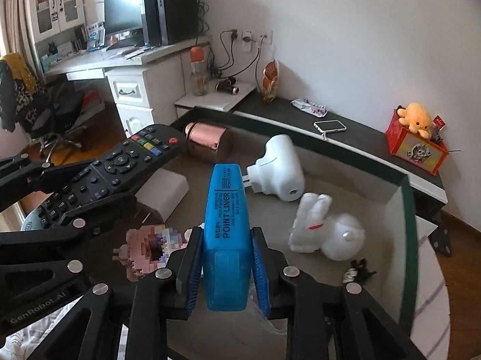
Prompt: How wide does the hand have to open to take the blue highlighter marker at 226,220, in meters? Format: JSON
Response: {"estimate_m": 0.024}

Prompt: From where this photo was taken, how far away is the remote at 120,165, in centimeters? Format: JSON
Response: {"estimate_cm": 13.4}

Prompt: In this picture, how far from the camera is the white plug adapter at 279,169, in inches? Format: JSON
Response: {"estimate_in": 7.6}

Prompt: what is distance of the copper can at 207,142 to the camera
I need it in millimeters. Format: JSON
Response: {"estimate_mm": 233}

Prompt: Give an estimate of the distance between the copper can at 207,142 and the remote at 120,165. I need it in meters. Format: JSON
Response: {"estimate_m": 0.117}

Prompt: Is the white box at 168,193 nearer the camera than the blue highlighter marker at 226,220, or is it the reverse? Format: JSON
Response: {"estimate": "blue highlighter marker"}

